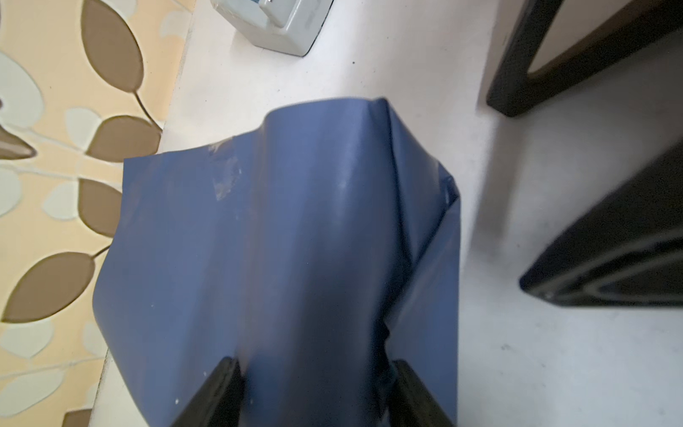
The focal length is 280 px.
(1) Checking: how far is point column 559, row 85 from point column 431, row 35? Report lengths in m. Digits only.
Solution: 0.076
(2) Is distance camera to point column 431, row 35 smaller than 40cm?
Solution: Yes
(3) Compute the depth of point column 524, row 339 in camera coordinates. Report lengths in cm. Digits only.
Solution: 11.5
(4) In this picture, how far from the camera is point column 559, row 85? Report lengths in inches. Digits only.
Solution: 4.6
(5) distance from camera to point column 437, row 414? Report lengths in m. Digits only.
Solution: 0.070
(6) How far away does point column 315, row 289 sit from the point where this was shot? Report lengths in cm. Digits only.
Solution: 9.3
